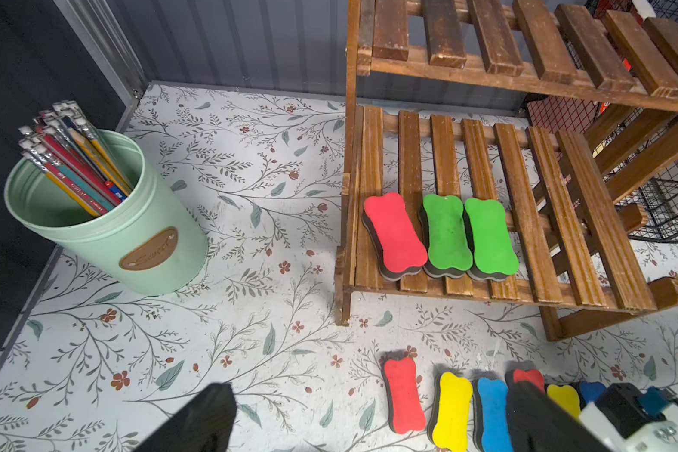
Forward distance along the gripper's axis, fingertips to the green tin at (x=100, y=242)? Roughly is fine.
About 16 cm.
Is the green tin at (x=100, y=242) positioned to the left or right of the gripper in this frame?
Left.
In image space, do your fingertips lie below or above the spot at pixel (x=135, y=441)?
Above.
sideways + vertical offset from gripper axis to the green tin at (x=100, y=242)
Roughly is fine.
23 cm to the left and 4 cm down.
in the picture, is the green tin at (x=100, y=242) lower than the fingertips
No.
